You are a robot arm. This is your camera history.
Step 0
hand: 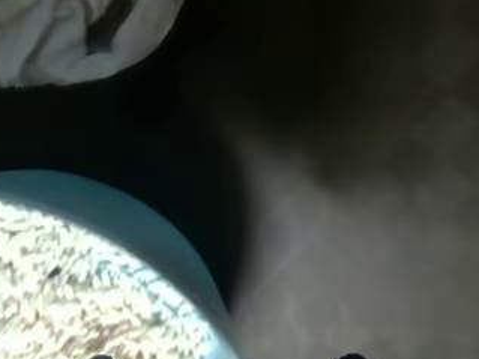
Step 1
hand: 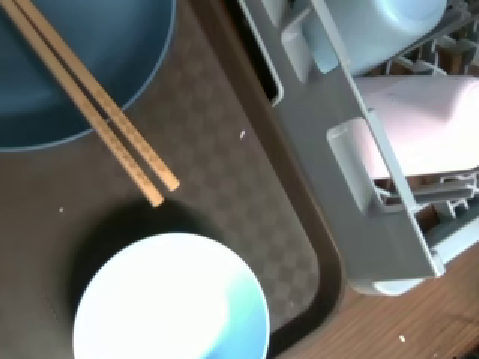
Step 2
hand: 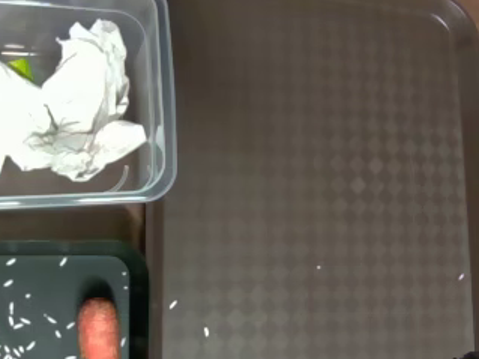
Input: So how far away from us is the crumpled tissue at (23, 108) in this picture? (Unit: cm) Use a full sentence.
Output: Seen from the camera, the crumpled tissue at (23, 108) lies at a depth of 31.8 cm.
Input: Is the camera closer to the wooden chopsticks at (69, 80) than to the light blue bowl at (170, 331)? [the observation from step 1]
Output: yes
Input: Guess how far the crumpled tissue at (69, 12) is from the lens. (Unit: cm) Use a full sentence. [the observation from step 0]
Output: The crumpled tissue at (69, 12) sits 8.2 cm from the camera.
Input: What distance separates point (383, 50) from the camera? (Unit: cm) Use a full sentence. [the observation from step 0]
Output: The range from the camera to point (383, 50) is 12.1 cm.
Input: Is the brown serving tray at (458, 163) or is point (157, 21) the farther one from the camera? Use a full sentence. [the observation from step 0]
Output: Comparing the brown serving tray at (458, 163) with point (157, 21), the object at greater depth is the brown serving tray at (458, 163).
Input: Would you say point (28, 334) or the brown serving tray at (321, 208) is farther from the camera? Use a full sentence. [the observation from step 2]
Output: Checking point (28, 334) against the brown serving tray at (321, 208), the farther from the camera turns out to be the brown serving tray at (321, 208).
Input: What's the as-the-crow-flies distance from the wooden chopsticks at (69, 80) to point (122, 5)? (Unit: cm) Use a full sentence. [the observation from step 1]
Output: Taking depth into account, the wooden chopsticks at (69, 80) and point (122, 5) are 8.2 cm apart.
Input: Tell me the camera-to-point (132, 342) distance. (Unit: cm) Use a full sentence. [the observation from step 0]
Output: The distance between the lens and point (132, 342) is 13.4 cm.
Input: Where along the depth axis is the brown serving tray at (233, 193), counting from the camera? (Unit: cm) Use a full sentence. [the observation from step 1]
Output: The depth of the brown serving tray at (233, 193) is 36.1 cm.
